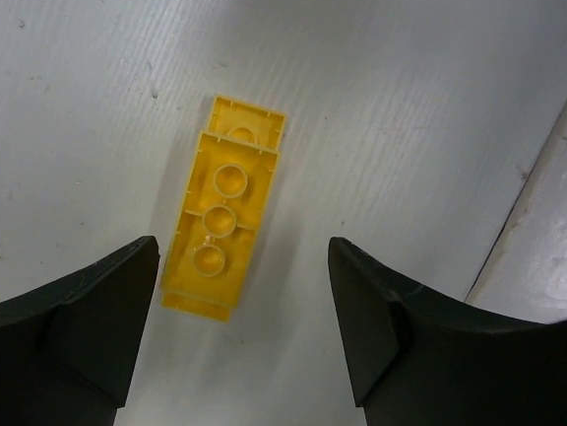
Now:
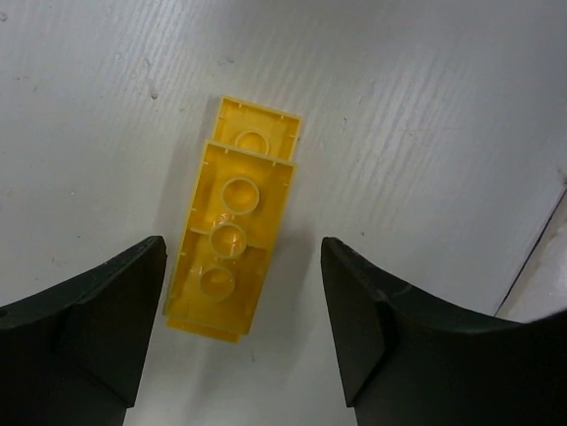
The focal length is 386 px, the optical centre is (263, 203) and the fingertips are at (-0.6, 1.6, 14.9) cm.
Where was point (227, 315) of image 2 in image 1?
[218, 290]
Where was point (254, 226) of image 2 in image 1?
[243, 209]
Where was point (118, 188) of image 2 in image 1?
[120, 178]
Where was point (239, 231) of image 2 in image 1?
[230, 212]
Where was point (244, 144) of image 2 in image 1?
[235, 136]
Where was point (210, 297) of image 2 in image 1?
[202, 273]
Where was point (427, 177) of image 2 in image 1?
[400, 171]
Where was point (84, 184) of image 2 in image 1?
[89, 175]
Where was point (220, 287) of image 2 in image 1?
[212, 265]
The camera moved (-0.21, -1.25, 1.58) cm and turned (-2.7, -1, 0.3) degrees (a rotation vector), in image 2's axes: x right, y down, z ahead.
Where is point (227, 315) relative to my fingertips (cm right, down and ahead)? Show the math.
Same point in image 1: (218, 290)
Lens distortion: small
Without the rotation = (218, 290) rotated by (2.7, 1, -0.3) degrees = (226, 271)
Parallax in y = 271 - 315 = -44 px
Pixels from centre = 271 - 203 = 68 px
Depth = (focal length × move down - pixels from centre × move ahead) / parallax = (386 × (-1.25) - 68 × 1.58) / (-44) = (-482.5 - 107.44) / (-44) = -589.94 / (-44) = 13.4 cm
Right of the camera = (x - centre x) × depth / focal length = (227 - 263) × 13.4 / 386 = -1.2 cm
Down from the camera = (y - centre y) × depth / focal length = (315 - 203) × 13.4 / 386 = 3.9 cm
From the fingertips = (right, down, depth) - fingertips = (-1.2, 3.9, 13.4) - (-0.6, 1.6, 14.9) = (-0.6, 2.3, -1.5) cm
Between the fingers? maybe
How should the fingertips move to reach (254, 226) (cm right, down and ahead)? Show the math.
Same point in image 1: (243, 209)
Lens distortion: small
Without the rotation = (243, 209) rotated by (2.7, 1, -0.3) degrees = (250, 191)
Parallax in y = 191 - 226 = -35 px
Pixels from centre = 191 - 203 = -12 px
Depth = (focal length × move down - pixels from centre × move ahead) / parallax = (386 × (-1.25) - (-12) × 1.58) / (-35) = (-482.5 - (-18.96)) / (-35) = -463.54 / (-35) = 13.2 cm
Right of the camera = (x - centre x) × depth / focal length = (254 - 263) × 13.2 / 386 = -0.3 cm
Down from the camera = (y - centre y) × depth / focal length = (226 - 203) × 13.2 / 386 = 0.8 cm
From the fingertips = (right, down, depth) - fingertips = (-0.3, 0.8, 13.2) - (-0.6, 1.6, 14.9) = (0.3, -0.8, -1.7) cm
Between the fingers? no
